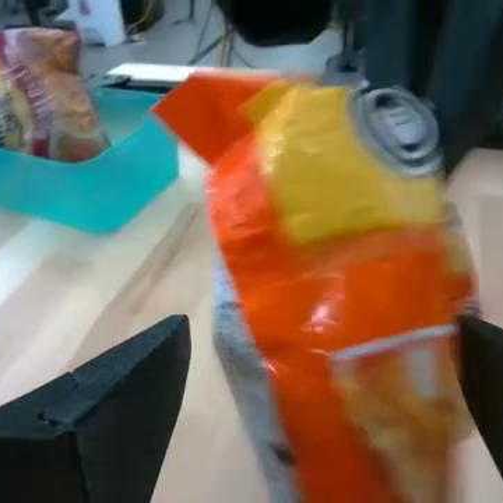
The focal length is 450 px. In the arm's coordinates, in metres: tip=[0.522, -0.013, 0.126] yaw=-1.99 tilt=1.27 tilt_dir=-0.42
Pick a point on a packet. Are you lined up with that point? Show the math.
Packet: at (13, 70)
Where the gripper would land if lowered straight down: (323, 334)
Offset right in the image ≈ -0.230 m
Offset up in the image ≈ 0.309 m
Image right, in the arm's axes = (cos(yaw), sin(yaw)) = (cos(-1.99), sin(-1.99)) = (-0.407, -0.913)
Image up, in the arm's axes = (-sin(yaw), cos(yaw)) = (0.913, -0.407)
Move = offset right × image right + offset up × image up = -0.230 × (-0.407, -0.913) + 0.309 × (0.913, -0.407) = (0.376, 0.084) m
New position = tip + move = (0.522, -0.013) + (0.376, 0.084) = (0.898, 0.071) m
Length of the move = √(0.376² + 0.084²) = 0.385 m
Lined up (within 0.02 m)? 0.385 ≥ 0.02, so no
